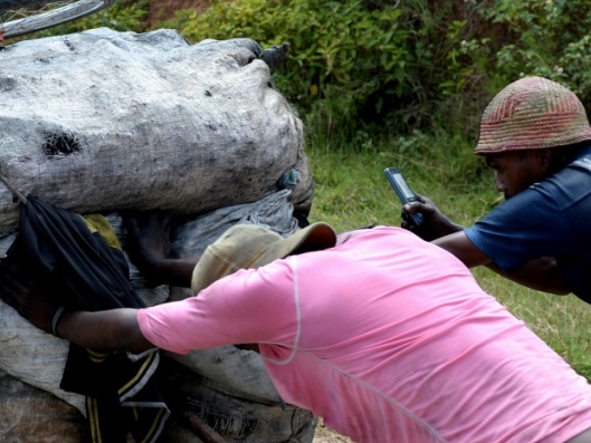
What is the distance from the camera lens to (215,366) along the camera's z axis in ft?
9.82

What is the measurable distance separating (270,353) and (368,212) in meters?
3.96

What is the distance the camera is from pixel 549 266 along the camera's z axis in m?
3.14

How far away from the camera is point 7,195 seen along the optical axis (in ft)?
9.68

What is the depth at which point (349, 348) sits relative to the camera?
2.34 meters

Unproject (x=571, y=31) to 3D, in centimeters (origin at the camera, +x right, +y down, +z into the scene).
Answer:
(159, -110, 698)

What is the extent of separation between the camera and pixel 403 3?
25.9 feet

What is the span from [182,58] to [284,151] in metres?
0.45

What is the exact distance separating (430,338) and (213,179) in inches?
45.1

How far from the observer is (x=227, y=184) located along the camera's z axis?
333 centimetres

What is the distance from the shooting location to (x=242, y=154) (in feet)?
10.9

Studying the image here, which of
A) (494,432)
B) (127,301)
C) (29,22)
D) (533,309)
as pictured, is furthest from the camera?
(533,309)

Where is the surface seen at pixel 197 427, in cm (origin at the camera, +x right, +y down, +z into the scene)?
(-25, 52, 300)

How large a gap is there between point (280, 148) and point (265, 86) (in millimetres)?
308

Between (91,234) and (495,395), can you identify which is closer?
(495,395)

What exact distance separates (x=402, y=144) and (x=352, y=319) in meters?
5.13

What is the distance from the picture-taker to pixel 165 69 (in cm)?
349

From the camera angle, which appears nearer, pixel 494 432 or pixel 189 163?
pixel 494 432

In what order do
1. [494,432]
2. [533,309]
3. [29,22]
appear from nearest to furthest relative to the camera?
[494,432], [29,22], [533,309]

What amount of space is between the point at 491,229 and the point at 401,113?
4.86m

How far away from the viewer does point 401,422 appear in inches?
92.1

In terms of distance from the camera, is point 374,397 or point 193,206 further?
point 193,206

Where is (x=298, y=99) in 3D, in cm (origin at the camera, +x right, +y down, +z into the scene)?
(2, -79, 777)
